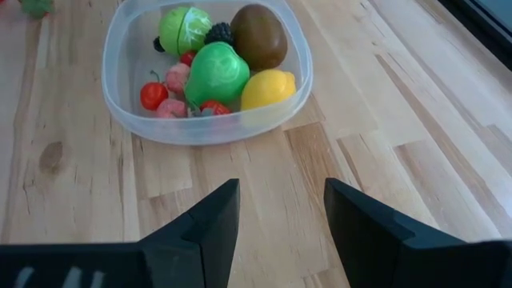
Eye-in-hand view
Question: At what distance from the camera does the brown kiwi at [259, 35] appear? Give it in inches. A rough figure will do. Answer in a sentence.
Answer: Relative to the camera, the brown kiwi at [259, 35] sits at a depth of 9 inches.

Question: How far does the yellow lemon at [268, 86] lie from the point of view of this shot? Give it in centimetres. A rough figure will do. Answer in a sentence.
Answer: Measured from the camera, the yellow lemon at [268, 86] is 21 centimetres away.

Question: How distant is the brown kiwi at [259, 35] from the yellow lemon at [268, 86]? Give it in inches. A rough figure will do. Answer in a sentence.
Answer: Going straight from the yellow lemon at [268, 86] to the brown kiwi at [259, 35] covers 2 inches.

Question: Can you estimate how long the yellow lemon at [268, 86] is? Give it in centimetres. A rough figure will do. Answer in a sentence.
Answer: Physically, the yellow lemon at [268, 86] is about 4 centimetres in length.

